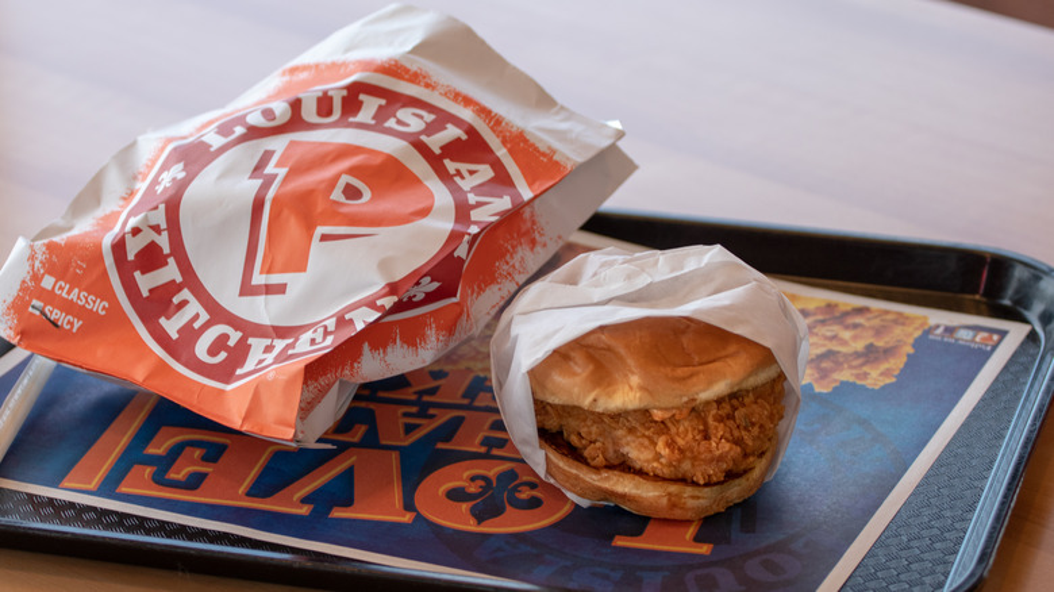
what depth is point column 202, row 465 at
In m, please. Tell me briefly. Somewhere near 0.77 meters.
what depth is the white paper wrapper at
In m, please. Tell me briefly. Somewhere near 0.74 meters.
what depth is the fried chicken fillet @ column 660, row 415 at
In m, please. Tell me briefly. Somewhere near 0.71 meters.
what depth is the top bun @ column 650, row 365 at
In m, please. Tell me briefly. Somewhere near 0.71 meters.
